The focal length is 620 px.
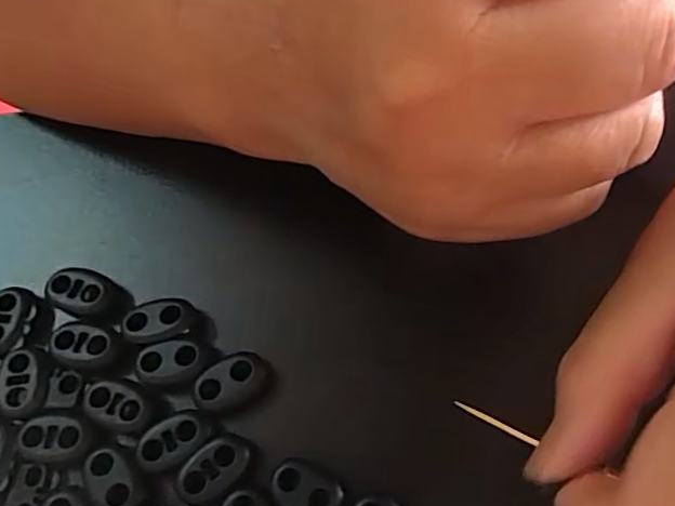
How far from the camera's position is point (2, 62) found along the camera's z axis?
0.23 m

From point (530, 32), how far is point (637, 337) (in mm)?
64

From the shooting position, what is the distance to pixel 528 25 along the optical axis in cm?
9.9

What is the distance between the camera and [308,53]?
0.12 meters

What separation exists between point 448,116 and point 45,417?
152 mm

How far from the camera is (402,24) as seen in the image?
0.329 feet

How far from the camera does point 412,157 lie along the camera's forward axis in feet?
0.37

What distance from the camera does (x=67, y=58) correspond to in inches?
8.10

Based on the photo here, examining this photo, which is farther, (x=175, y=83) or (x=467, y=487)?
(x=467, y=487)

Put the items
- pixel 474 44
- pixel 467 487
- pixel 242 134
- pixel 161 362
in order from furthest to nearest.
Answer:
pixel 467 487 → pixel 161 362 → pixel 242 134 → pixel 474 44

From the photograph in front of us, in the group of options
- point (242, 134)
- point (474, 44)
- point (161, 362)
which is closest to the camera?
point (474, 44)

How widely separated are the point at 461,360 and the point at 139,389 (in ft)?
0.46

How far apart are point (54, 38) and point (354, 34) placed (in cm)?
13.2

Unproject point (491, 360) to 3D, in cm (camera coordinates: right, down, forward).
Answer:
(7.0, 4.8, 26.7)

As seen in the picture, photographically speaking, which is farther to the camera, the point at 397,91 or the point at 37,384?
the point at 37,384

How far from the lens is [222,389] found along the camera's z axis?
0.19m

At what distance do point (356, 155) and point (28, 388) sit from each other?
0.429ft

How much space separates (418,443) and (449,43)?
207 millimetres

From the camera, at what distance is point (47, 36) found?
207 mm

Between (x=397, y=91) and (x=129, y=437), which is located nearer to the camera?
(x=397, y=91)

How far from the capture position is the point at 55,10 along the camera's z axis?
19.9 cm

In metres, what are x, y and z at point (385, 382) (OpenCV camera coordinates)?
(0.024, 0.060, 0.284)

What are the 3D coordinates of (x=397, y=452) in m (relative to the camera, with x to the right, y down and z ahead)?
(0.028, 0.089, 0.270)
